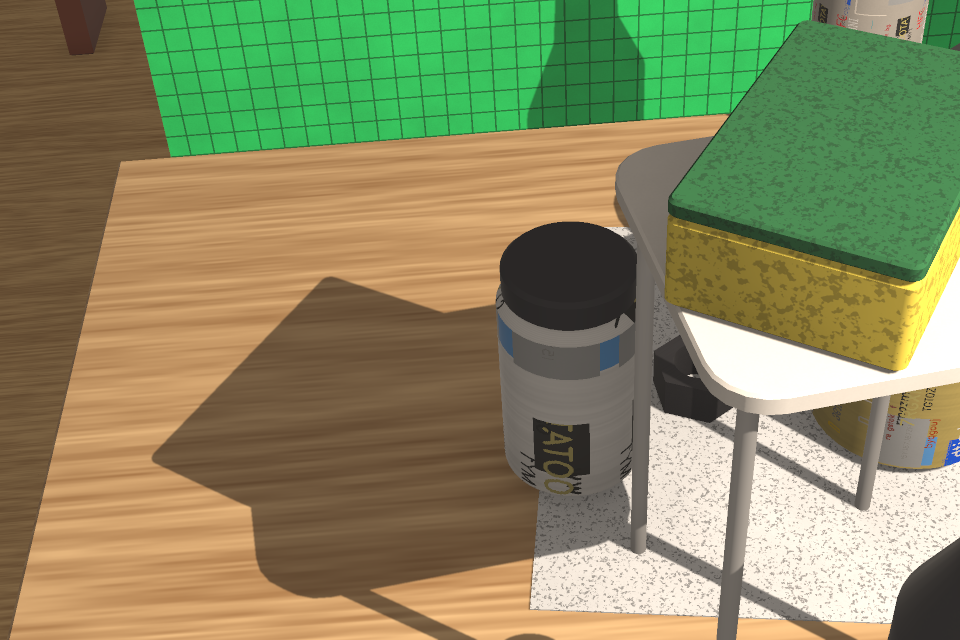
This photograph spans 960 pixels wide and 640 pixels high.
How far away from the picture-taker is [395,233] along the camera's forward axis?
795 millimetres

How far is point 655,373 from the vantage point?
684 millimetres

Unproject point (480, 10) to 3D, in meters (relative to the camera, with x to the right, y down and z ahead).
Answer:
(0.000, -0.220, 1.012)

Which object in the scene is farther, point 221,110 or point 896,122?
point 221,110

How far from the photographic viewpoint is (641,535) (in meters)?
0.604

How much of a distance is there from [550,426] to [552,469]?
2.7 centimetres

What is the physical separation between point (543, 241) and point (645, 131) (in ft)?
0.937

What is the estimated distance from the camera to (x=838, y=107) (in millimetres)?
434

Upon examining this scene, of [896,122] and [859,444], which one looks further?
[859,444]

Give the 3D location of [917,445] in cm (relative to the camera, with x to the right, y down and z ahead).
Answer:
(19.2, 5.5, 62.3)

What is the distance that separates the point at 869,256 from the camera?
38.0 cm

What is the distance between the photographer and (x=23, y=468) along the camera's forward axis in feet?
6.360

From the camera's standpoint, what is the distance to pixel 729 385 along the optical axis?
0.402 m

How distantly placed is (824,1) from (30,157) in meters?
2.019

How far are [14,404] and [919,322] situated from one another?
1.824m

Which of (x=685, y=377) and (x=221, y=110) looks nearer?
(x=685, y=377)

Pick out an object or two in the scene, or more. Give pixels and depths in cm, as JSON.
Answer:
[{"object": "sponge", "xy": [828, 197], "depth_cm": 40.0}]

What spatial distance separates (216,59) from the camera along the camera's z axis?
3.365 ft
